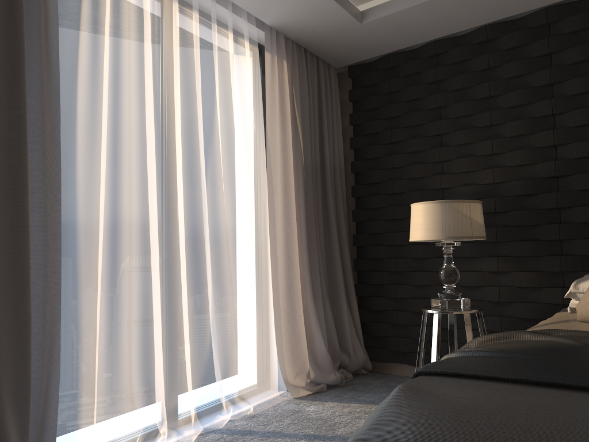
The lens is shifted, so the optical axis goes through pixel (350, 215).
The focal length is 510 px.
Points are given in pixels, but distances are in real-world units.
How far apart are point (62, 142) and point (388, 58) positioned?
2557 millimetres

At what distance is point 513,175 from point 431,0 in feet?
4.06

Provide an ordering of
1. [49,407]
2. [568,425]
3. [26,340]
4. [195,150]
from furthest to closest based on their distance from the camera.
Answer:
[195,150], [49,407], [26,340], [568,425]

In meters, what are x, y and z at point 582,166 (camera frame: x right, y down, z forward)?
(1.43, -0.31, 3.12)

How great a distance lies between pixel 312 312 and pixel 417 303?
2.60ft

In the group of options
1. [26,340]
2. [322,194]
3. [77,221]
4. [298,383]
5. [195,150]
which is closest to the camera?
[26,340]

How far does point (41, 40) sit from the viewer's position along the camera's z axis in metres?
1.99

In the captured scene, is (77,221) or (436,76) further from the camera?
(436,76)

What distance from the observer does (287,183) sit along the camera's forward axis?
3489 millimetres

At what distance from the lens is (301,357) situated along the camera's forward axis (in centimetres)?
343

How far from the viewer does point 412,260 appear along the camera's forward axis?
3797 mm

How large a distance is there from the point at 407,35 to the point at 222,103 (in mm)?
1468

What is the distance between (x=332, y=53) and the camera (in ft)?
13.0

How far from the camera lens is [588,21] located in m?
3.10

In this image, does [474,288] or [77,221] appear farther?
[474,288]

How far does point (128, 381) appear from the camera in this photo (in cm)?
233

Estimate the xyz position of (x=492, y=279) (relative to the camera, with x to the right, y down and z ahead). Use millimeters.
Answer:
(965, 434, 3428)

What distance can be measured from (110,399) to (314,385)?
4.97ft

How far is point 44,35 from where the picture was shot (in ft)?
6.60

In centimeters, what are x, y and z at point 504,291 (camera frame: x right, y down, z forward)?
(102, 50, 335)

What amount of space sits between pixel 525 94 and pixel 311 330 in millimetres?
2136

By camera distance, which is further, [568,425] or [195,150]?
[195,150]

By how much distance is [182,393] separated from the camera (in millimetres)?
2570
